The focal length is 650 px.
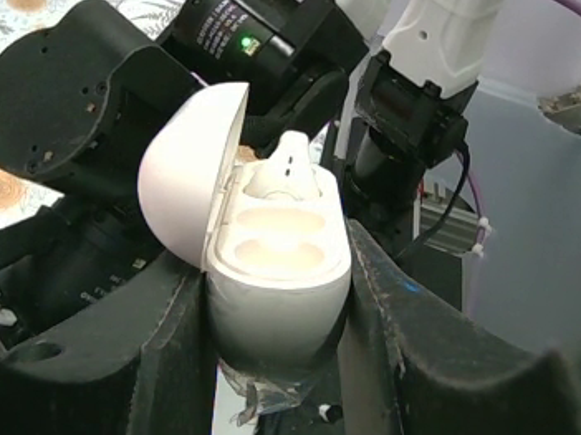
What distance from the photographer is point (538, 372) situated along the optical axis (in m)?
0.037

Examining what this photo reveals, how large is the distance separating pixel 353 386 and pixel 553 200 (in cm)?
62.8

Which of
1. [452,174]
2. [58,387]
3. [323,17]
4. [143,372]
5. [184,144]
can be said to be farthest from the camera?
[452,174]

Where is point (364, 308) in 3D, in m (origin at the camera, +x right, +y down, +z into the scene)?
(0.011, 0.013, 0.096)

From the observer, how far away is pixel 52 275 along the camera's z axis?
27.2 cm

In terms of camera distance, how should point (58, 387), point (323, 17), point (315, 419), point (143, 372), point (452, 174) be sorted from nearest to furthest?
point (58, 387)
point (143, 372)
point (323, 17)
point (315, 419)
point (452, 174)

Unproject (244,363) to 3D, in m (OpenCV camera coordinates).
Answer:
(-0.008, 0.023, 0.108)

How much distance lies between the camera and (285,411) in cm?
43.0

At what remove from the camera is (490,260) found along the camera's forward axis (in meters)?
0.582

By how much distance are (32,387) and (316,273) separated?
6.2cm

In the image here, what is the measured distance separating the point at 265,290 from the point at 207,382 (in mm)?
25

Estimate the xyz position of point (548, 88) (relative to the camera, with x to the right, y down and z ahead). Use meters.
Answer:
(0.326, -0.163, 0.807)

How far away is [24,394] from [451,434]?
32 millimetres

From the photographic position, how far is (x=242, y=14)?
275mm

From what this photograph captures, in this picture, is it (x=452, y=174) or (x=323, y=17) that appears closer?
(x=323, y=17)

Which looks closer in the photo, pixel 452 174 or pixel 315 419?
pixel 315 419

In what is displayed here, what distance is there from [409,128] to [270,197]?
380 mm

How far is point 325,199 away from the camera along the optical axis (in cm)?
12.8

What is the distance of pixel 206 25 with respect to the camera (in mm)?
280

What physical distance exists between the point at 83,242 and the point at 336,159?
1.207 ft

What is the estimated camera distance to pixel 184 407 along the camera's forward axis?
88mm

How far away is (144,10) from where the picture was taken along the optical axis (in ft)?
2.338

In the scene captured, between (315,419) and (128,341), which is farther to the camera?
(315,419)
